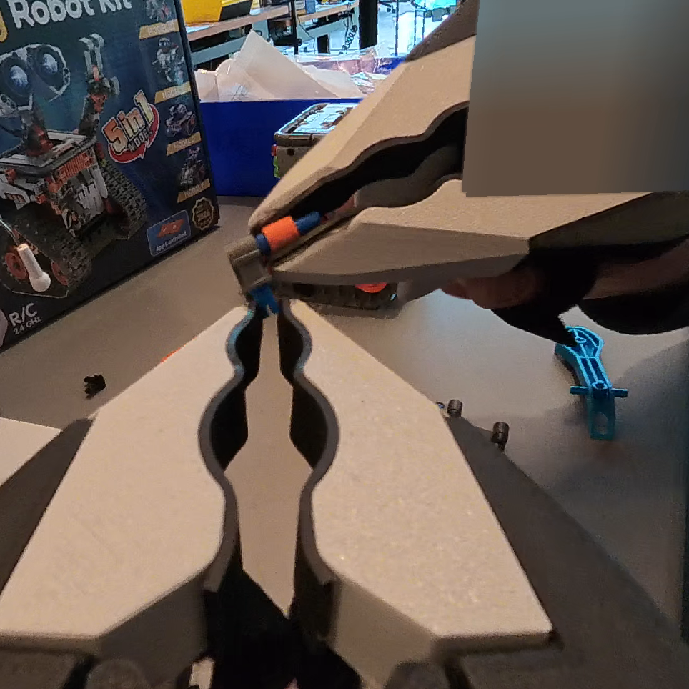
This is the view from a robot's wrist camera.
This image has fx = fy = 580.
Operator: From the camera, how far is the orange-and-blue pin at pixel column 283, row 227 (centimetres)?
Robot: 14.4 cm
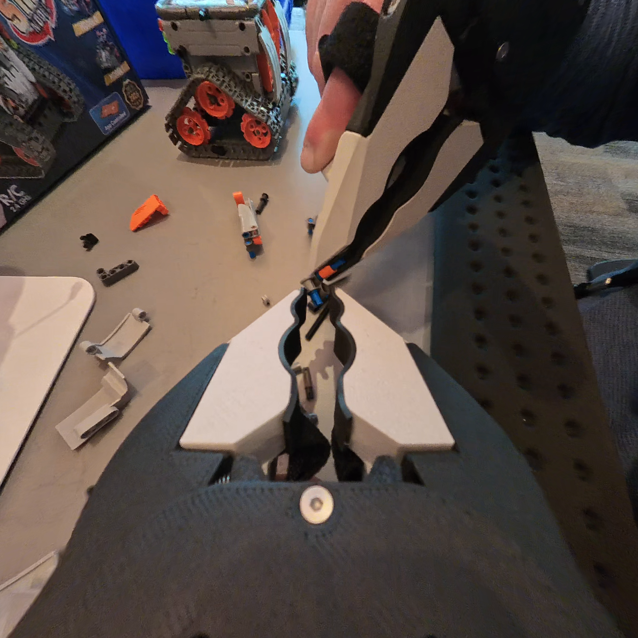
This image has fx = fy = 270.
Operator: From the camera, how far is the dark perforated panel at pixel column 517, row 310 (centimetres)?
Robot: 19.0 cm
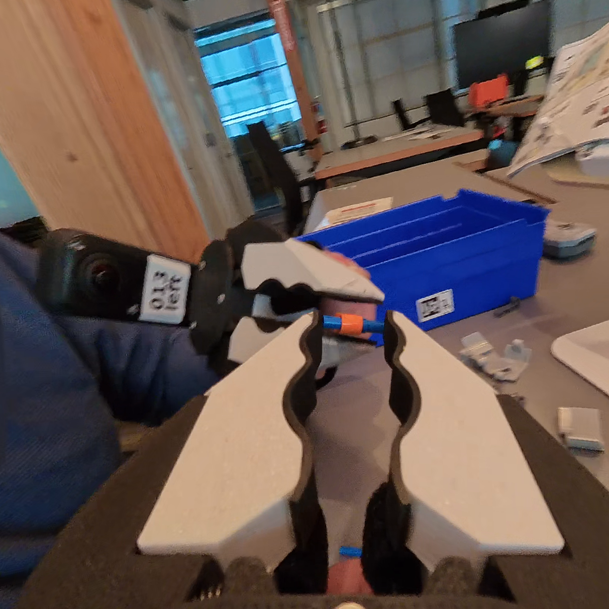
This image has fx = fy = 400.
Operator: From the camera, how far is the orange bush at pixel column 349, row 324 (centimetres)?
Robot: 14.6 cm
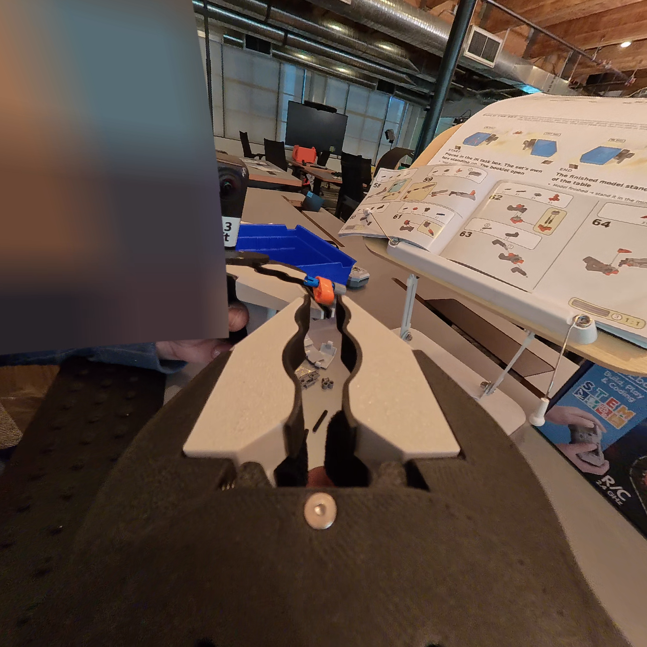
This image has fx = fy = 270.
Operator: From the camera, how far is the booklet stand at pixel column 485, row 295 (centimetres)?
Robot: 27.0 cm
